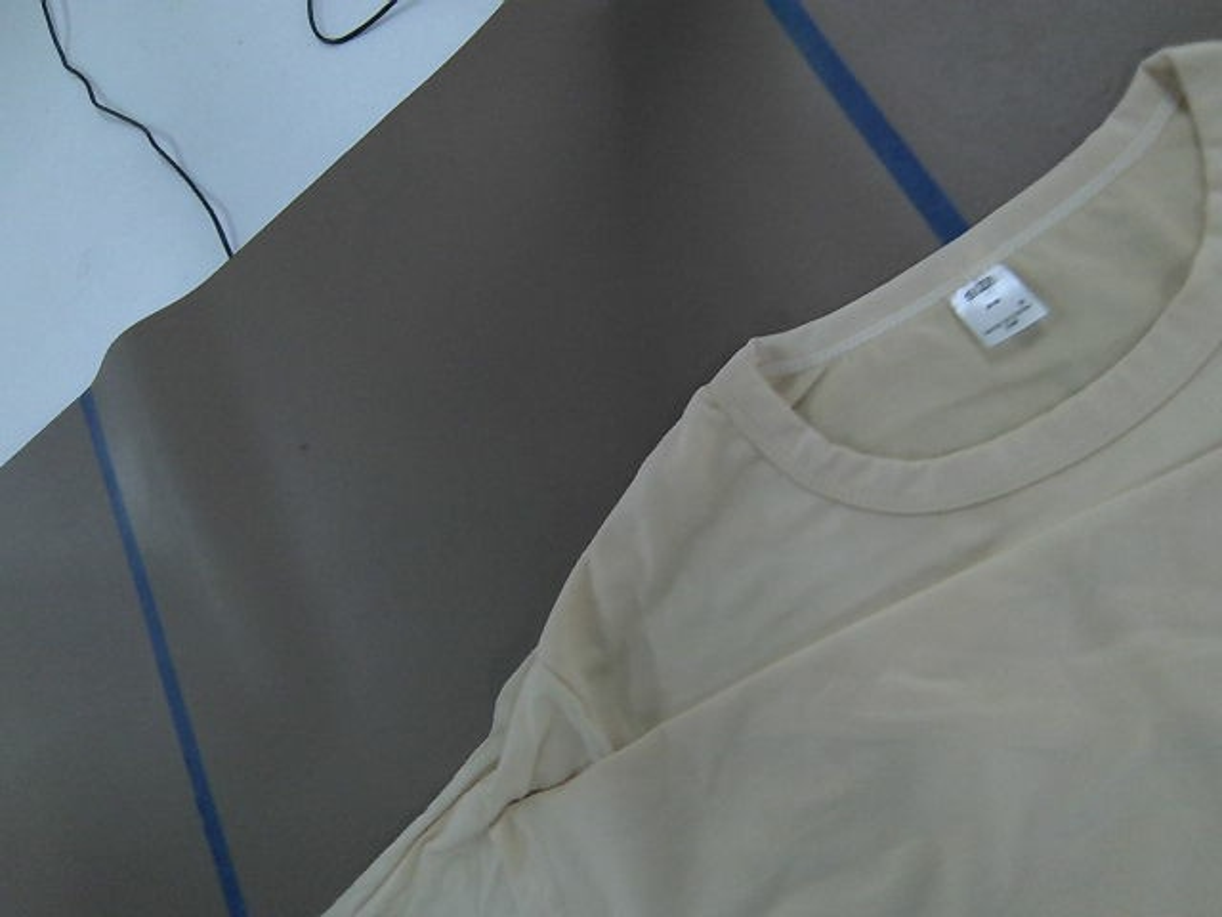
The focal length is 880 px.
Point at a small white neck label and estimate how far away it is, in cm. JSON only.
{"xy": [995, 304], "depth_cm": 29.0}
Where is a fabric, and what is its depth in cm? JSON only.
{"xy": [875, 658], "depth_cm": 28.7}
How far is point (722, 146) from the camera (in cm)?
34.5
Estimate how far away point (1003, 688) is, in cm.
27.0
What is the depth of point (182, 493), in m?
0.443
